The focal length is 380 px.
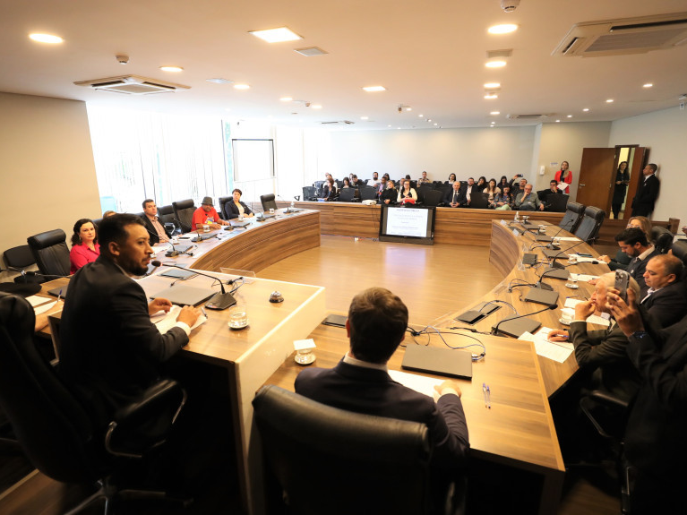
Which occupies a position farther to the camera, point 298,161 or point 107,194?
point 298,161

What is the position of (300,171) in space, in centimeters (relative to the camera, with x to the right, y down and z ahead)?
(-163, -323, 1427)

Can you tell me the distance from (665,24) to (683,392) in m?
2.45

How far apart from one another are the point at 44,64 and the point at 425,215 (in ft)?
21.9

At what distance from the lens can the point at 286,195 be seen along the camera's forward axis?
13.8 metres

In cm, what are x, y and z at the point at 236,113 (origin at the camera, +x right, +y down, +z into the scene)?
(-236, -315, 826)

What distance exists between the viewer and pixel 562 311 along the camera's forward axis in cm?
277

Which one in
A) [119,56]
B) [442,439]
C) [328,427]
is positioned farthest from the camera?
[119,56]

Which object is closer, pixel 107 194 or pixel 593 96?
pixel 593 96

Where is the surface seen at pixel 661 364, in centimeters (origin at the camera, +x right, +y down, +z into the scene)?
(120, 41, 147)

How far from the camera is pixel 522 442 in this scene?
1.35 m

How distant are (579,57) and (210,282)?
3.85m

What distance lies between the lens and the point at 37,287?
2.88m

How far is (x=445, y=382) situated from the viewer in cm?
155

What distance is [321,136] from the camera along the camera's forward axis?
1488 centimetres

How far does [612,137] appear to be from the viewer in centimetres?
1113

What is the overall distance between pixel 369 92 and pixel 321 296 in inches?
165

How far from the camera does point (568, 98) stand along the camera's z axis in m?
6.35

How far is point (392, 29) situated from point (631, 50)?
78.3 inches

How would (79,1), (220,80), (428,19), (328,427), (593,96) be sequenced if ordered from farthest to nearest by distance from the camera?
(593,96), (220,80), (428,19), (79,1), (328,427)

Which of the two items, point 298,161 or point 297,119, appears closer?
point 297,119

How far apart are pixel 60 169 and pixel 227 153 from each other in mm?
5068

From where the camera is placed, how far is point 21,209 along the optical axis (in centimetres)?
521
